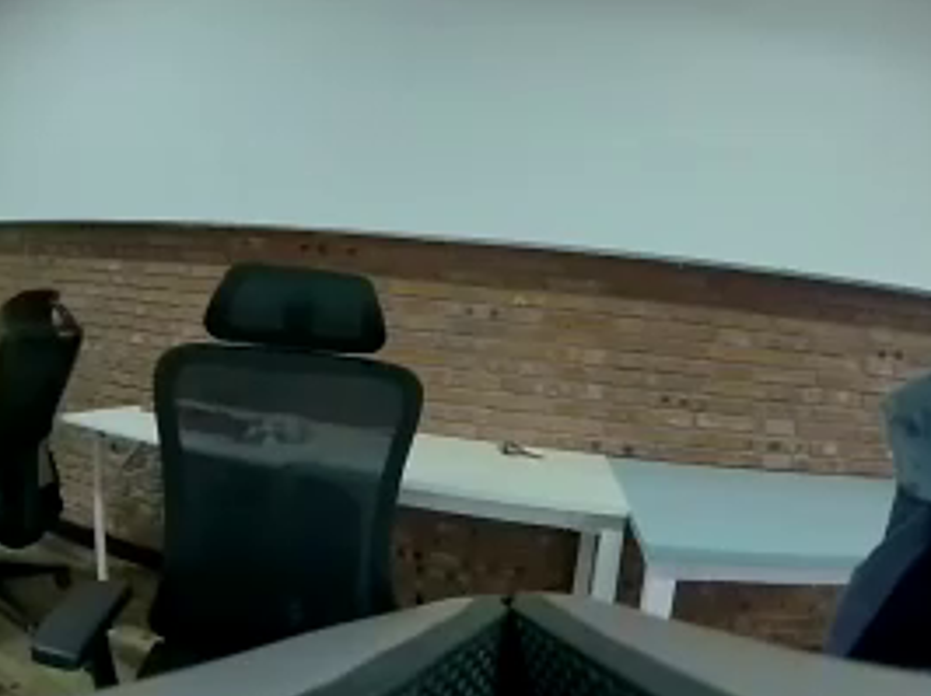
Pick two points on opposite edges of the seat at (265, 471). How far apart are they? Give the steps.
Real size ~ 43.9 cm
Edges: (161, 467), (396, 478)
Size in the image = sqrt((396 - 161)**2 + (478 - 467)**2) = 235 px
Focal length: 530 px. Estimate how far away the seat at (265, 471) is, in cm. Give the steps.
Distance from the camera = focal length * real size / size in the image = 530 * 43.9 / 235 = 99.0 cm
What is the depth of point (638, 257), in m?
1.565
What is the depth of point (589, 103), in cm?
155.2
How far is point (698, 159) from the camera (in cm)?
151.5
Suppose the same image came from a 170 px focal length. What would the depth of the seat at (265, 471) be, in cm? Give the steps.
Distance from the camera = focal length * real size / size in the image = 170 * 43.9 / 235 = 31.8 cm
